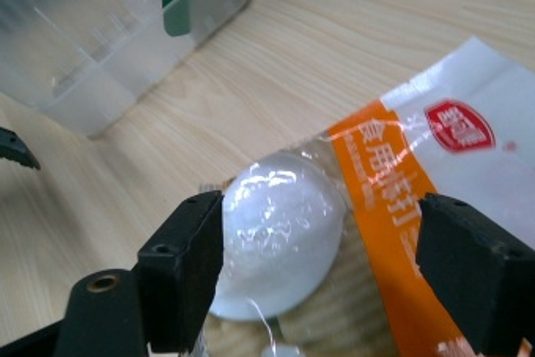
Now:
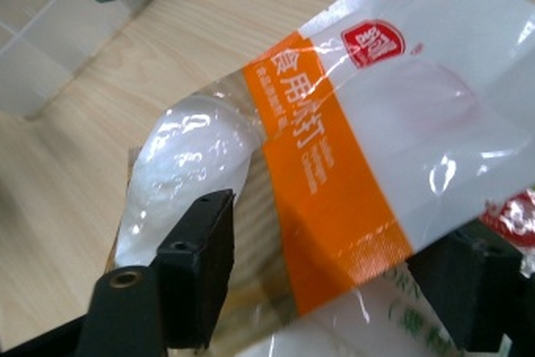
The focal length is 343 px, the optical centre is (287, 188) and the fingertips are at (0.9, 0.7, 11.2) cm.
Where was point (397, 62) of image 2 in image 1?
[489, 156]
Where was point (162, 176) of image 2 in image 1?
[248, 226]
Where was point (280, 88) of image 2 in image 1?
[365, 156]
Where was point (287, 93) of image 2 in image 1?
[371, 161]
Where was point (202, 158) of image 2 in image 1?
[286, 212]
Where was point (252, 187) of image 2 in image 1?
[346, 255]
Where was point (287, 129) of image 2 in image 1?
[379, 202]
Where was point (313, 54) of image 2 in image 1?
[397, 127]
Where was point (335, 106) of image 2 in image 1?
[431, 189]
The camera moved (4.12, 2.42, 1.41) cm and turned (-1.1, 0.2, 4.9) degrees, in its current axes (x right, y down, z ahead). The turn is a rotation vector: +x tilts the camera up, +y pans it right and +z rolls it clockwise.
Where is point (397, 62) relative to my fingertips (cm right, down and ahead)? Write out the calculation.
Same point in image 1: (489, 156)
Lens distortion: small
Without the rotation = (489, 156) rotated by (1.1, -0.2, -4.9) degrees = (484, 132)
Disparity in x = 484 - 397 = 87 px
Pixels from centre = 484 - 287 = 197 px
Depth = (focal length * move right - pixels from centre * move ahead) / disparity = (343 * 4.12 - 197 * 1.41) / 87 = (1413.16 - 277.77) / 87 = 1135.39 / 87 = 13.1 cm
Right of the camera = (x - centre x) * depth / focal length = (397 - 287) * 13.1 / 343 = 4.2 cm
Down from the camera = (y - centre y) * depth / focal length = (62 - 188) * 13.1 / 343 = -4.8 cm
From the fingertips = (right, down, depth) - fingertips = (4.2, -4.8, 13.1) - (0.9, 0.7, 11.2) = (3.3, -5.5, 1.9) cm
If I closed now, would that point be between the fingertips? no
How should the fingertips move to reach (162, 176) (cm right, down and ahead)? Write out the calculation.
Same point in image 1: (248, 226)
Lens distortion: small
Without the rotation = (248, 226) rotated by (1.1, -0.2, -4.9) degrees = (250, 223)
Disparity in x = 250 - 162 = 88 px
Pixels from centre = 250 - 287 = -37 px
Depth = (focal length * move right - pixels from centre * move ahead) / disparity = (343 * 4.12 - (-37) * 1.41) / 88 = (1413.16 - (-52.17)) / 88 = 1465.33 / 88 = 16.7 cm
Right of the camera = (x - centre x) * depth / focal length = (162 - 287) * 16.7 / 343 = -6.1 cm
Down from the camera = (y - centre y) * depth / focal length = (176 - 188) * 16.7 / 343 = -0.6 cm
From the fingertips = (right, down, depth) - fingertips = (-6.1, -0.6, 16.7) - (0.9, 0.7, 11.2) = (-7.0, -1.3, 5.5) cm
If I closed now, would that point be between the fingertips? no
